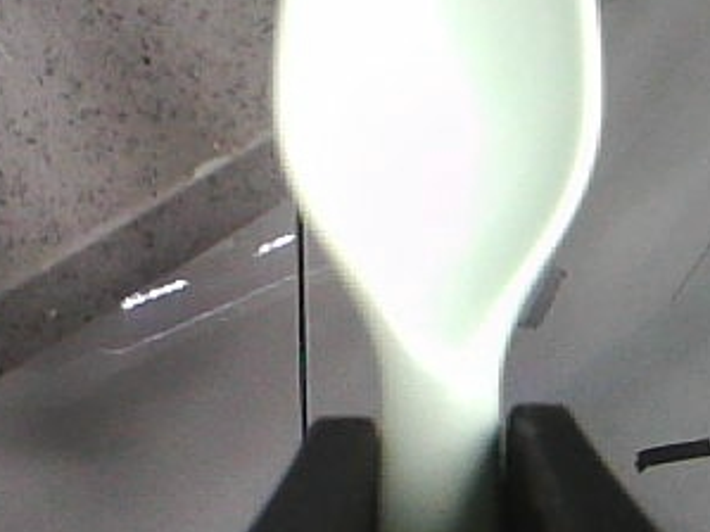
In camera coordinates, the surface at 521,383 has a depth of 97 centimeters.
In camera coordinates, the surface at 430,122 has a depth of 13 centimeters.
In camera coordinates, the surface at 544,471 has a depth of 10 centimeters.
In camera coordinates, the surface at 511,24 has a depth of 13 centimeters.
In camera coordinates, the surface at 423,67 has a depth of 13 centimeters.
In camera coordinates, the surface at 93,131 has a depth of 30 centimeters.
